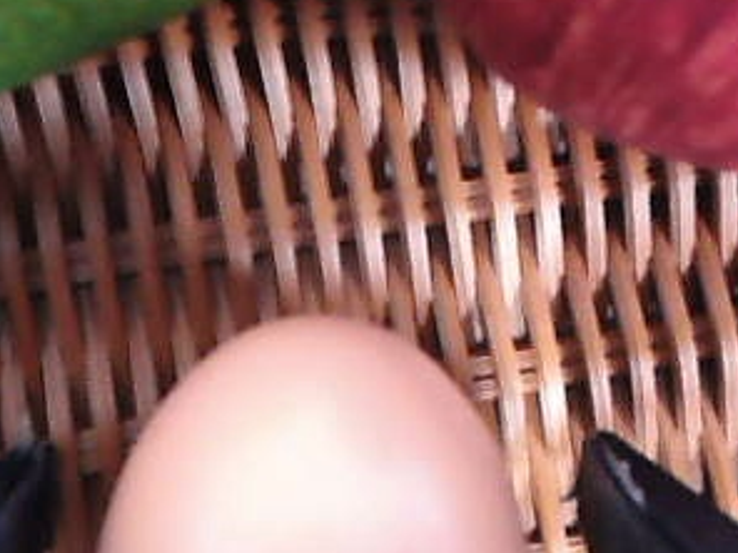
Please tell me the depth of the spot at pixel x=330, y=78 as seen from the camera.
Options: 0.131 m | 0.063 m
Answer: 0.131 m
Please tell me the depth of the spot at pixel x=372, y=345 as seen from the camera.
Options: 0.071 m | 0.109 m
Answer: 0.109 m
Please tell me the depth of the spot at pixel x=599, y=330 as seen from the camera.
Options: 0.613 m | 1.300 m | 0.289 m | 0.137 m
Answer: 0.137 m
Please tell me the depth of the spot at pixel x=522, y=21 as seen from the camera.
Options: 0.193 m | 0.921 m | 0.089 m | 0.422 m
Answer: 0.089 m
Please tell me the depth of the spot at pixel x=460, y=285 as seen from the camera.
Options: 0.093 m | 0.134 m
Answer: 0.134 m
Please tell me the depth of the spot at pixel x=385, y=203 as seen from the camera.
Options: 0.593 m | 0.281 m | 0.133 m
Answer: 0.133 m
What's the camera's distance to the spot at pixel x=13, y=48?
Options: 0.068 m | 0.100 m | 0.046 m
Answer: 0.100 m
